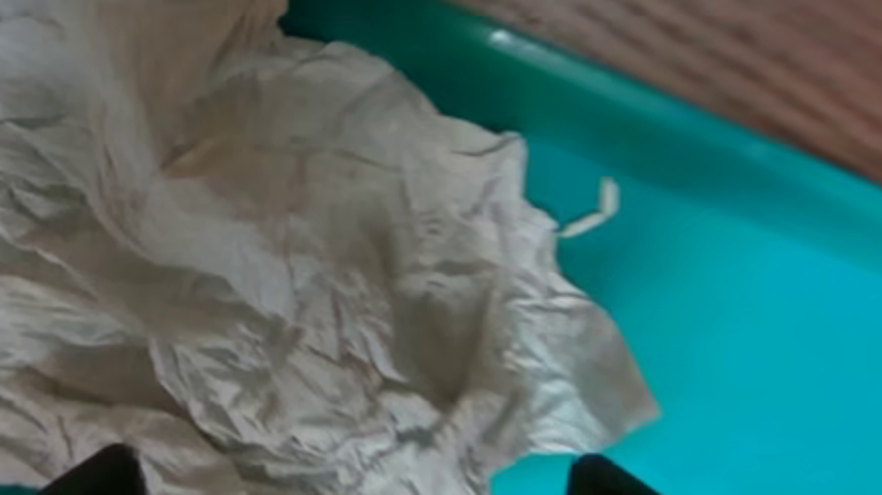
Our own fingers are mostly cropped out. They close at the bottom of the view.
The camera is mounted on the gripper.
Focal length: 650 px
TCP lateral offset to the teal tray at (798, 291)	right by 79 mm
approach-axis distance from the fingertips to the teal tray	29 mm
